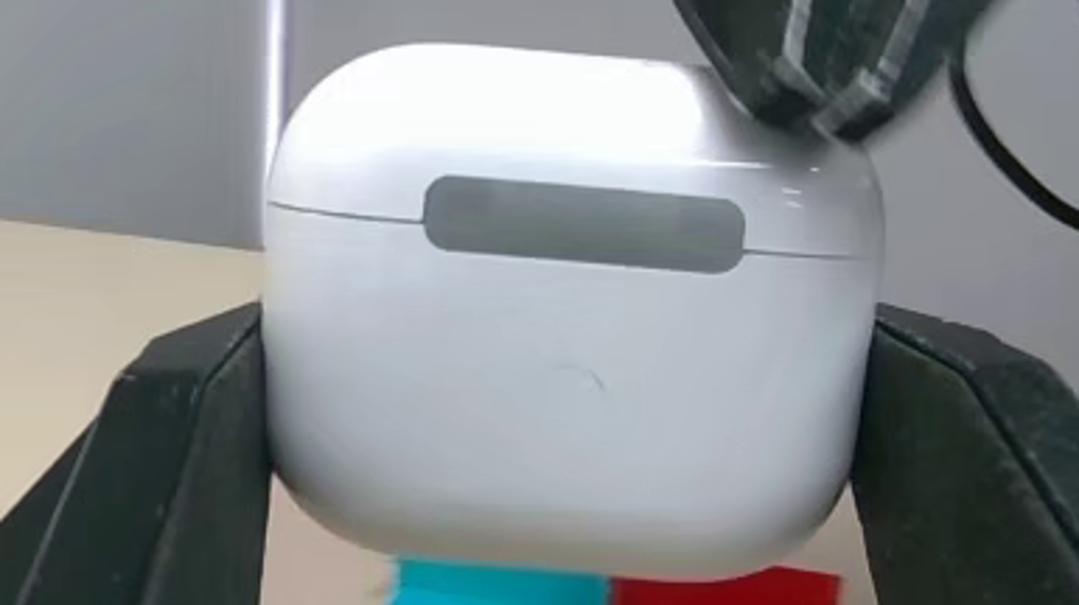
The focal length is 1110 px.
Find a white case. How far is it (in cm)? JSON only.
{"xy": [573, 295], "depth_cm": 8.8}
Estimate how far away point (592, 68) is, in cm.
9.2
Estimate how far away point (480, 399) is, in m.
0.089
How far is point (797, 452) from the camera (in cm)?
8.9
